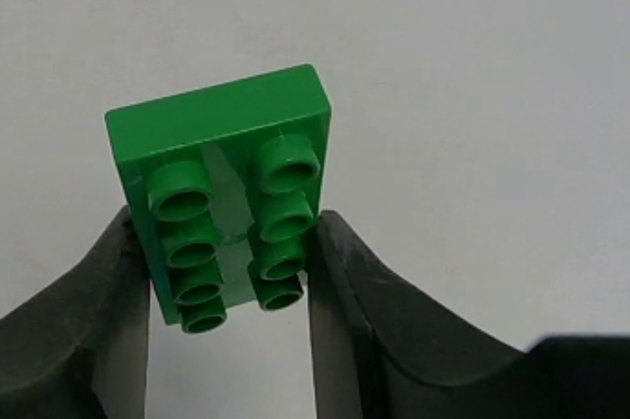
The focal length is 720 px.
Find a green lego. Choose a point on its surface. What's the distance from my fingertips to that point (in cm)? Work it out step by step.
Where the fingertips would meet: pixel (231, 229), depth: about 14.9 cm
Green lego: pixel (218, 165), depth: about 10.6 cm
Forward = object depth - fingertip depth = 10.6 - 14.9 = -4.3 cm
Right of the fingertips: about -0.1 cm
Down from the fingertips: about -1.6 cm
Distance = sqrt(forward^2 + right^2 + down^2) = sqrt((-4.3)^2 + (-0.1)^2 + (-1.6)^2) = 4.6 cm
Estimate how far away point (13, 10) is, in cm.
38.6
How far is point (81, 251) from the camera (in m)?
0.31
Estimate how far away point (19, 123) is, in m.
0.35
